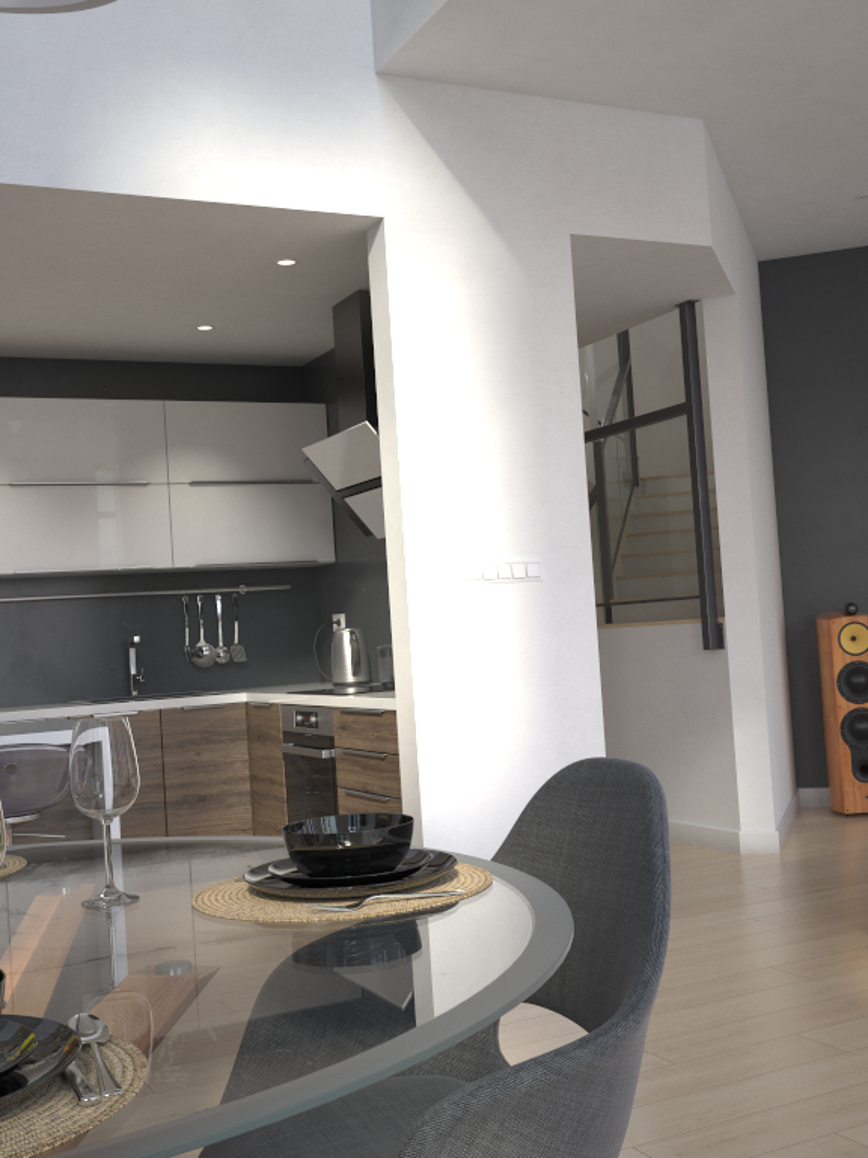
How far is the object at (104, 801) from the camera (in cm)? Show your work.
Edges: (104, 717), (104, 909)
Physical span ≈ 23.2 cm
Apparent span = 909 - 717 = 192 px
Focal length ≈ 1340 px
Depth = focal length × physical span / apparent span = 1340 × 23.2 / 192 = 161.9 cm
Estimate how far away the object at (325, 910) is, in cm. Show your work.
Edges: (192, 906), (492, 885)
Physical span ≈ 36.0 cm
Apparent span = √((492 - 192)² + (906 - 885)²) = 301 px
Depth = focal length × physical span / apparent span = 1340 × 36.0 / 301 = 160.3 cm
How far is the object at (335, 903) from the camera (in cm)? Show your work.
Edges: (259, 893), (459, 889)
Physical span ≈ 24.2 cm
Apparent span = √((459 - 259)² + (893 - 889)²) = 200 px
Depth = focal length × physical span / apparent span = 1340 × 24.2 / 200 = 162.1 cm
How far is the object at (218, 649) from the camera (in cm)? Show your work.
Edges: (201, 594), (201, 668)
Physical span ≈ 36.8 cm
Apparent span = 668 - 594 = 74 px
Depth = focal length × physical span / apparent span = 1340 × 36.8 / 74 = 666.4 cm
